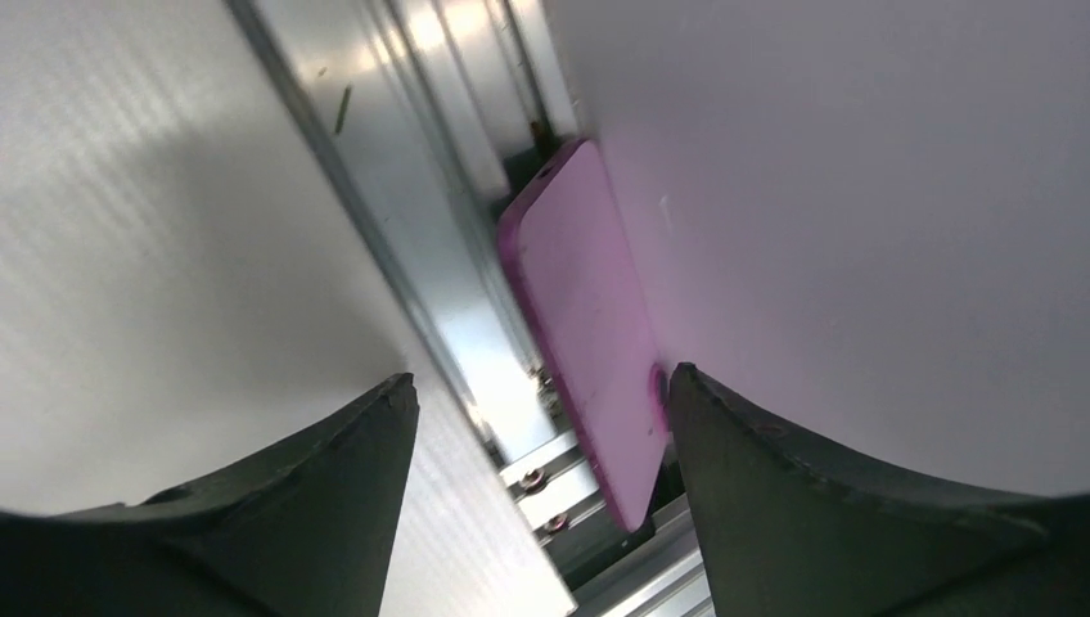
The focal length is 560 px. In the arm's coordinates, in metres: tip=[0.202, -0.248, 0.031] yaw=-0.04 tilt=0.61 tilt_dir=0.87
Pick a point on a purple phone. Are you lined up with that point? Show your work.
Purple phone: pixel (570, 269)
Going straight down, the gripper lands at: (495, 324)
Error right in the image: about 0.023 m
Error up in the image: about 0.017 m
Image right, in the arm's axes = (cos(yaw), sin(yaw)) = (cos(-0.04), sin(-0.04)) = (0.999, -0.040)
Image up, in the arm's axes = (-sin(yaw), cos(yaw)) = (0.040, 0.999)
Move = error right * image right + error up * image up = 0.023 * (0.999, -0.040) + 0.017 * (0.040, 0.999) = (0.024, 0.016) m
Goal = tip + move = (0.202, -0.248) + (0.024, 0.016) = (0.226, -0.232) m
Length of the move = sqrt(0.024^2 + 0.016^2) = 0.029 m
Lined up (within 0.02 m)? 0.029 >= 0.02, so no
